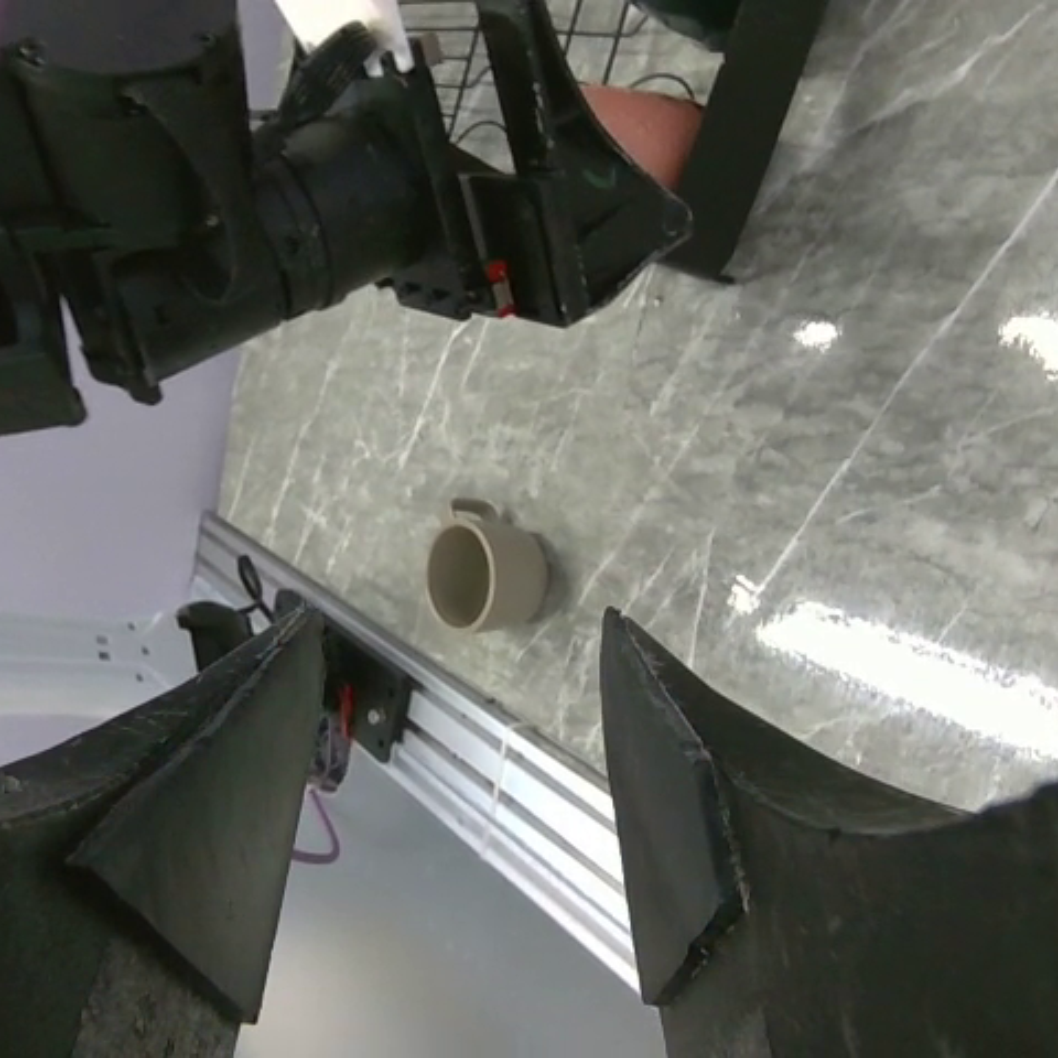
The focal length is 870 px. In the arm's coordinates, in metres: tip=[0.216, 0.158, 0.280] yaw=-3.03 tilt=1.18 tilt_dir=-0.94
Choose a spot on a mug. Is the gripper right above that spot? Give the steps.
Mug: at (488, 571)
Where the gripper would land: (1038, 601)
Error right in the picture ~ -0.290 m
Error up in the picture ~ 0.010 m
Picture right, in the arm's axes = (cos(yaw), sin(yaw)) = (cos(-3.03), sin(-3.03)) = (-0.994, -0.111)
Picture up, in the arm's axes = (-sin(yaw), cos(yaw)) = (0.111, -0.994)
Move = error right * picture right + error up * picture up = -0.290 * (-0.994, -0.111) + 0.010 * (0.111, -0.994) = (0.289, 0.022) m
Target = tip + move = (0.216, 0.158) + (0.289, 0.022) = (0.505, 0.180) m
Distance to move = sqrt(0.289**2 + 0.022**2) = 0.290 m
Lined up (within 0.02 m)? 0.290 >= 0.02, so no
